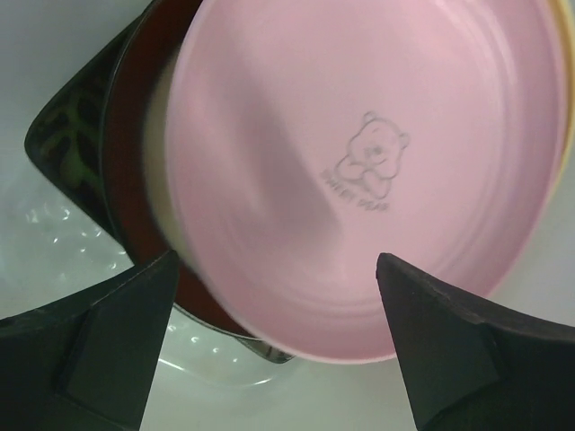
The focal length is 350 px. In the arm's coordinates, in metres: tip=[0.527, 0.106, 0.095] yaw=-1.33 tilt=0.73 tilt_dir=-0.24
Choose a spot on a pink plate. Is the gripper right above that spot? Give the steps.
Pink plate: at (342, 132)
Spot straight below the gripper: (264, 249)
Error right in the picture ≈ 0.043 m
Error up in the picture ≈ 0.053 m
Picture right, in the arm's axes = (cos(yaw), sin(yaw)) = (cos(-1.33), sin(-1.33)) = (0.238, -0.971)
Picture up, in the arm's axes = (-sin(yaw), cos(yaw)) = (0.971, 0.238)
Move = error right * picture right + error up * picture up = 0.043 * (0.238, -0.971) + 0.053 * (0.971, 0.238) = (0.062, -0.029) m
New position = tip + move = (0.527, 0.106) + (0.062, -0.029) = (0.589, 0.077) m
Length of the move = sqrt(0.062^2 + (-0.029)^2) = 0.068 m
Lined up (within 0.02 m)? 0.068 >= 0.02, so no
